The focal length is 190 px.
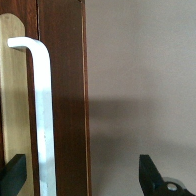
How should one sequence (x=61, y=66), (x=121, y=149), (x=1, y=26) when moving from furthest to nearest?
(x=121, y=149) → (x=61, y=66) → (x=1, y=26)

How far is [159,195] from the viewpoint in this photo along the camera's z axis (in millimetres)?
99

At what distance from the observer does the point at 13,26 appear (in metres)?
0.159

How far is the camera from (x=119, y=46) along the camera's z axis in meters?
0.277

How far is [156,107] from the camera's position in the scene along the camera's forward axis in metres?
0.266

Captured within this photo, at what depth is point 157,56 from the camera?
25.9cm

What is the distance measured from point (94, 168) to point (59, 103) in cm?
14.0

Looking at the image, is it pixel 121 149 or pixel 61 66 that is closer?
pixel 61 66

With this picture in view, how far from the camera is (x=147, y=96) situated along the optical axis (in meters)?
0.269

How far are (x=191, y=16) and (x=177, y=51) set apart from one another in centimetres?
4.5

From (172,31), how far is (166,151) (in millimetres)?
162

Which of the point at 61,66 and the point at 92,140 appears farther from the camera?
the point at 92,140

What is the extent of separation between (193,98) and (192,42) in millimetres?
71

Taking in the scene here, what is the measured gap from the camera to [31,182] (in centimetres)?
18.2

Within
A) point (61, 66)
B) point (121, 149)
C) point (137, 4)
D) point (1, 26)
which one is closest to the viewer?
point (1, 26)

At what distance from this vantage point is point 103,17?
0.282m

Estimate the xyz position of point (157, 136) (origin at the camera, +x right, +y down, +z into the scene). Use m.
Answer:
(0.082, 0.053, 0.270)

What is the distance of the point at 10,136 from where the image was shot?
0.157 m

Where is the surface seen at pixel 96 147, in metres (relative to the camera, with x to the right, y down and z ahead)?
(-0.002, 0.079, 0.308)

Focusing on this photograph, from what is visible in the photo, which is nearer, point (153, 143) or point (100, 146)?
point (153, 143)

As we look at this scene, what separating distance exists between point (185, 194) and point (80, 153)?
0.652 feet

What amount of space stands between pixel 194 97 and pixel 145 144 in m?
0.093

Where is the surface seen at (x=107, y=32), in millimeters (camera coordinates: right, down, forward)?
(14, -98, 282)
